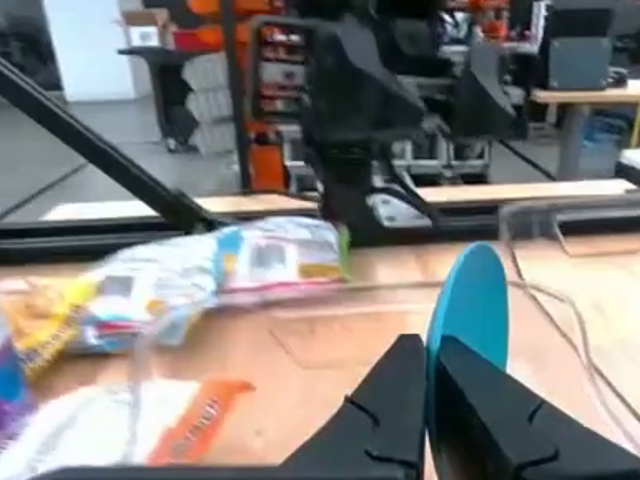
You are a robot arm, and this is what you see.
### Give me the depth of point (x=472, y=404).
2.8in

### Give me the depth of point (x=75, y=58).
191.6in

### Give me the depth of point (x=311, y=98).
12.2in

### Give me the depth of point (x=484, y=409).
2.8in

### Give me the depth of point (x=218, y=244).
17.4in

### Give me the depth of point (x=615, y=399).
12.0in

